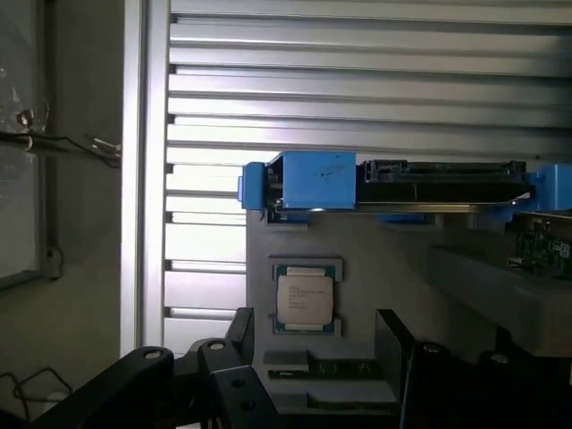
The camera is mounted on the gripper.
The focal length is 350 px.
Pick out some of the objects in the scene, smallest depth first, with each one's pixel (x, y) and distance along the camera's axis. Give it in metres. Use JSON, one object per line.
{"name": "blue and black bracket", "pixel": [295, 184], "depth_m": 0.125}
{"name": "green circuit board", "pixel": [539, 252], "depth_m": 0.232}
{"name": "green circuit board", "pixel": [318, 369], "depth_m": 0.271}
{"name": "black cable", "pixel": [59, 271], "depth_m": 1.113}
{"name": "black cable", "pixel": [18, 390], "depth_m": 1.156}

